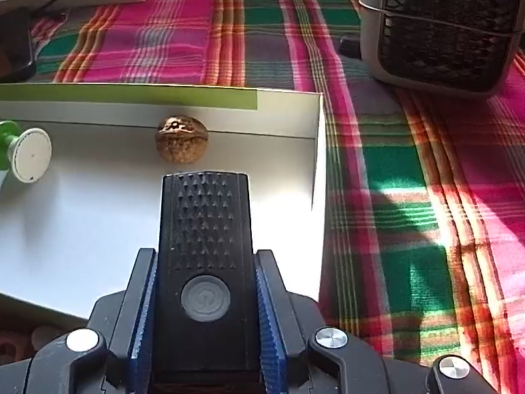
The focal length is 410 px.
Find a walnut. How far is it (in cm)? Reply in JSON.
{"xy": [179, 136], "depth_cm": 23.0}
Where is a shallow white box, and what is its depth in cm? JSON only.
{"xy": [54, 245], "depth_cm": 21.3}
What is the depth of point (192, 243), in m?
0.12
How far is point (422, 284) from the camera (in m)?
0.17
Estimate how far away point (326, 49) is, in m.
0.32
